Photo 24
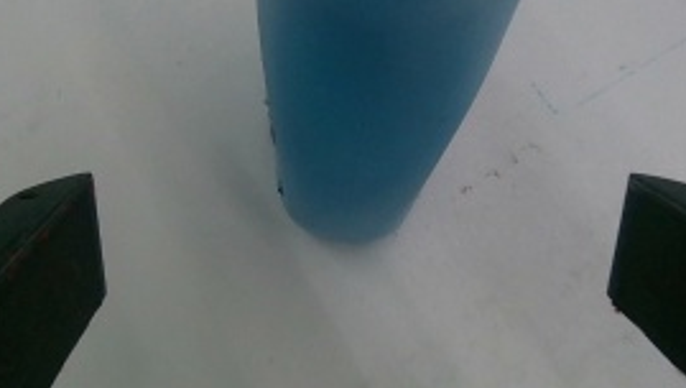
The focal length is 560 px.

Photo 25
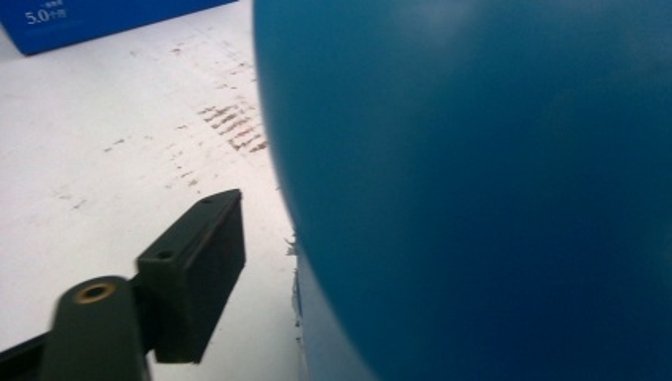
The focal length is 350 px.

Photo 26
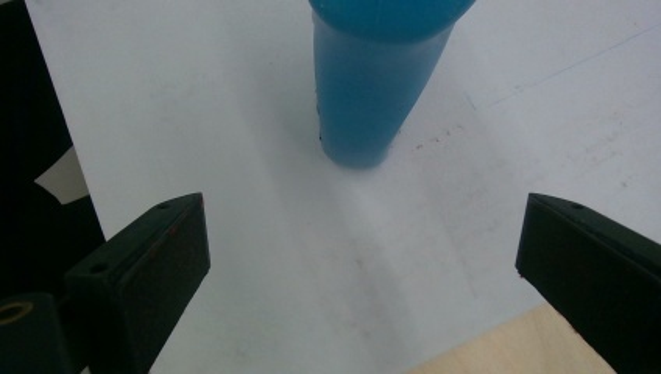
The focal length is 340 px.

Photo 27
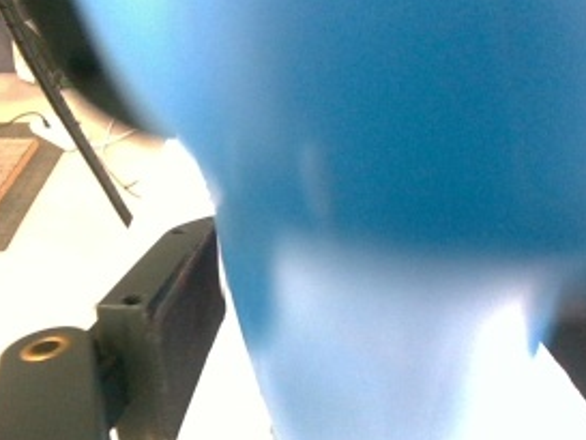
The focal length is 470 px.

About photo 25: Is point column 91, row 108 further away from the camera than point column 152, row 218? Yes.
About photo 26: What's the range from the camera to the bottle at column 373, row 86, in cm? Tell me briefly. Roughly 9.8 centimeters.
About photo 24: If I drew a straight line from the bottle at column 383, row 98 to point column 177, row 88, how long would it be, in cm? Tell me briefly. Straight line: 14.1 centimeters.
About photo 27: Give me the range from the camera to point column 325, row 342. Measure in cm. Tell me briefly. Point column 325, row 342 sits about 7.7 centimeters away.
